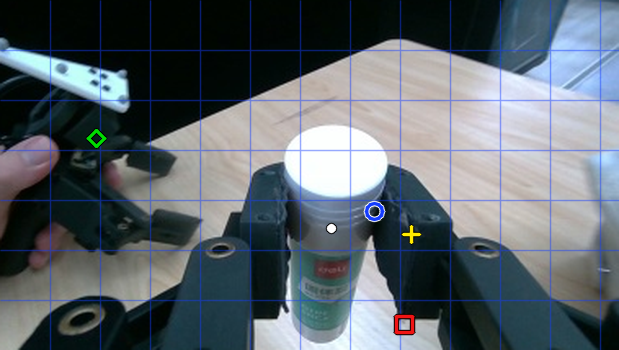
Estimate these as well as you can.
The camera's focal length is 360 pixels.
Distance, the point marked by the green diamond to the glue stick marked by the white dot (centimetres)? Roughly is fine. The segment joining the point marked by the green diamond and the glue stick marked by the white dot has a length of 20 centimetres.
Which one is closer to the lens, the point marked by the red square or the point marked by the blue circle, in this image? Looking at the point marked by the red square and the point marked by the blue circle, what sits nearer the lens is the point marked by the blue circle.
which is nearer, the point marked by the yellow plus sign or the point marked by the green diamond Depth-wise, of the point marked by the yellow plus sign and the point marked by the green diamond, the nearer is the point marked by the yellow plus sign.
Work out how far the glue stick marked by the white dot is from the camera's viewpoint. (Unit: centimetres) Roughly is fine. The glue stick marked by the white dot has a depth from the camera of 9 centimetres.
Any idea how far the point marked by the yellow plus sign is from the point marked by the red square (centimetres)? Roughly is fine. Going straight from the point marked by the yellow plus sign to the point marked by the red square covers 17 centimetres.
